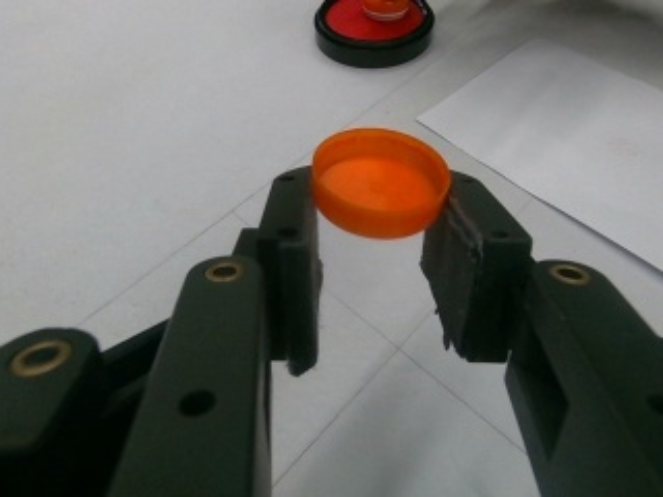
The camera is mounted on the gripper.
Depth estimate for the paper at [618, 156], please.
(1) 198 millimetres
(2) 429 millimetres
-> 1
delta depth the spot at pixel [452, 143] vs the round orange cap at [380, 181]?
(1) 51 millimetres
(2) 175 millimetres
(3) 28 millimetres
(4) 95 millimetres
-> 4
I'd like the distance from the camera to the spot at pixel [222, 65].
(1) 252 millimetres
(2) 404 millimetres
-> 1
Estimate depth: the spot at pixel [587, 201].
(1) 1383 millimetres
(2) 360 millimetres
(3) 705 millimetres
(4) 183 millimetres
-> 4
Check the photo: how much farther is the spot at pixel [214, 127] than the spot at pixel [94, 442]?
(1) 161 millimetres
(2) 80 millimetres
-> 1
Need the camera-distance difference: the spot at pixel [458, 42] minus the spot at pixel [492, 307].
(1) 168 millimetres
(2) 81 millimetres
-> 1
